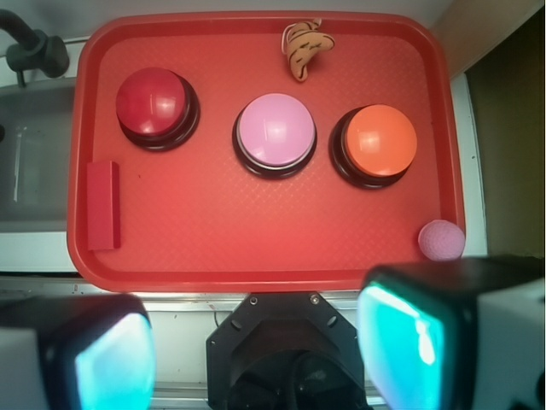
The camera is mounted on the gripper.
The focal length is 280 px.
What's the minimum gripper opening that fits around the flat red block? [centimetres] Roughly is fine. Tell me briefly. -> Around 3 centimeters across.
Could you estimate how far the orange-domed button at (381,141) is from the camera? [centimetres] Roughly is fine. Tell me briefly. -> About 26 centimeters from the camera.
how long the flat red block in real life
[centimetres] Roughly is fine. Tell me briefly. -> I make the flat red block about 9 centimeters.
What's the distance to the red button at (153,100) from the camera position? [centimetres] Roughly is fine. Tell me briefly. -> It's 26 centimeters away.
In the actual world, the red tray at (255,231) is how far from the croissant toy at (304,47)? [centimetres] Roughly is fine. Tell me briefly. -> Around 19 centimeters, point to point.
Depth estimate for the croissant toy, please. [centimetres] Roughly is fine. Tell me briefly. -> I'd estimate 27 centimeters.
